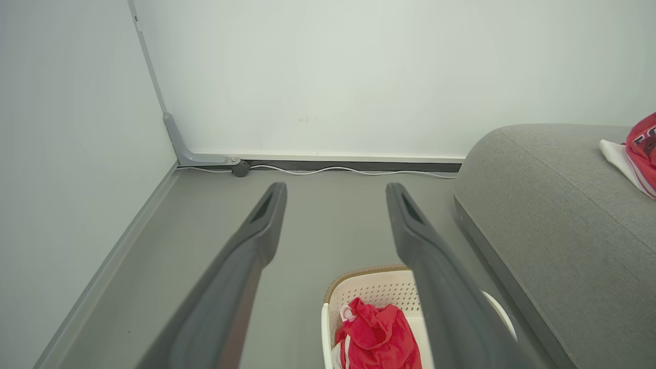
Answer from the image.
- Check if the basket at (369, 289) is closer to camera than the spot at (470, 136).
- Yes.
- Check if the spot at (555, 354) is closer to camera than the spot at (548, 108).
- Yes.
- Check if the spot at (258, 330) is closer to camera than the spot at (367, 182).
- Yes.
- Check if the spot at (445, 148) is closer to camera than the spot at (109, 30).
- No.
